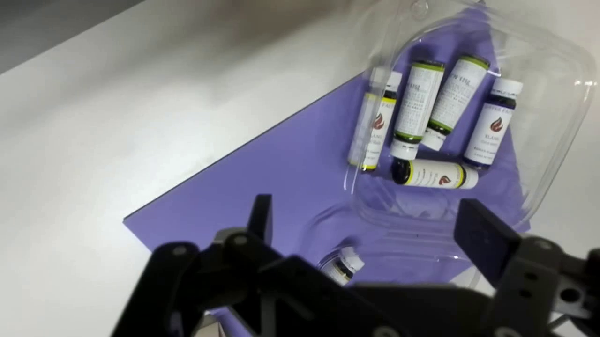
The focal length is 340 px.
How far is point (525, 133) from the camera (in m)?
0.342
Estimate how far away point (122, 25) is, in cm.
21.4
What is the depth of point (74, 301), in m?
0.271
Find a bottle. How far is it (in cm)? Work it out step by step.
Pixel: (494, 116)
Opposite edges: (475, 167), (509, 80)
Size in pixels = √((509 - 475)² + (167 - 80)²) = 93 px
Physical size ≈ 8.0 cm
Depth = focal length · physical size / size in pixels = 340 · 8.0 / 93 = 29.2 cm
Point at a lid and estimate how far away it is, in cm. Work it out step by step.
Pixel: (507, 88)
Opposite edges: (493, 85), (520, 91)
Size in pixels = √((520 - 493)² + (91 - 85)²) = 28 px
Physical size ≈ 2.3 cm
Depth = focal length · physical size / size in pixels = 340 · 2.3 / 28 = 27.9 cm
